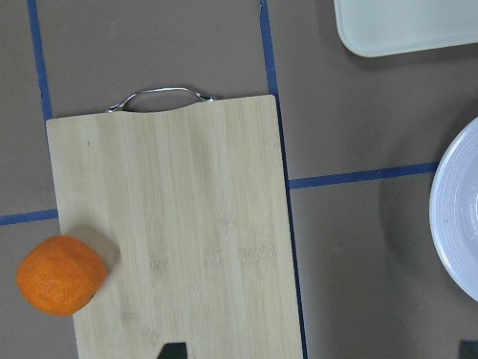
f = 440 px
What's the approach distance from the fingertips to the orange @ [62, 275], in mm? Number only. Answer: 250
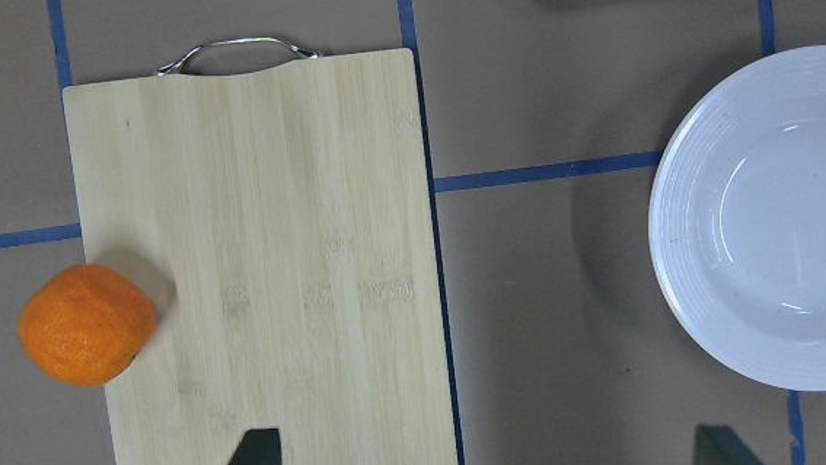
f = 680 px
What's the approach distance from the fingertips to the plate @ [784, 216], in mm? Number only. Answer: 303
